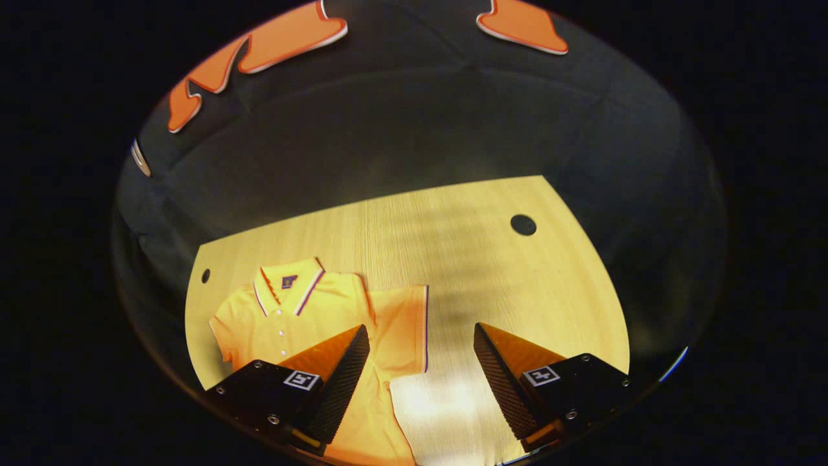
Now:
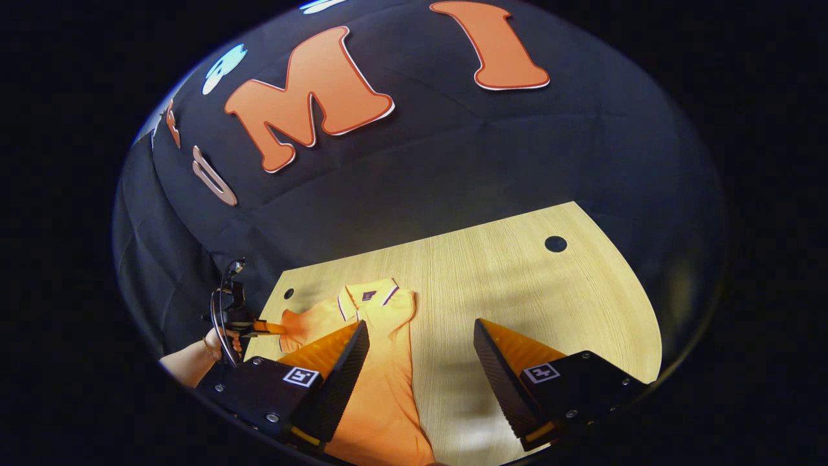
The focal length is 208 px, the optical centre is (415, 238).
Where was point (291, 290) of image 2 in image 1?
[207, 271]
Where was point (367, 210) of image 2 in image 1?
[284, 167]
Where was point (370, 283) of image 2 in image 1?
[289, 264]
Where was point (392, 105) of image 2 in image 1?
[344, 28]
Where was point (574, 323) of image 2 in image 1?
[543, 321]
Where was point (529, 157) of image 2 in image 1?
[511, 118]
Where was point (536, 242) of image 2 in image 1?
[500, 220]
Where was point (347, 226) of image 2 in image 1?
[261, 188]
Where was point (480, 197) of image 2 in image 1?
[436, 157]
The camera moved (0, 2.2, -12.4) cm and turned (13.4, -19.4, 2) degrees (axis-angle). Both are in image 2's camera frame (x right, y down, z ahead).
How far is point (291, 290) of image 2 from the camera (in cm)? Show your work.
In image 1: (207, 271)
Lens distortion: too large to triangulate
Depth ≈ 64.3 cm
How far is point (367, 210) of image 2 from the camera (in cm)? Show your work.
In image 1: (284, 167)
Lens distortion: too large to triangulate
Depth ≈ 52.1 cm
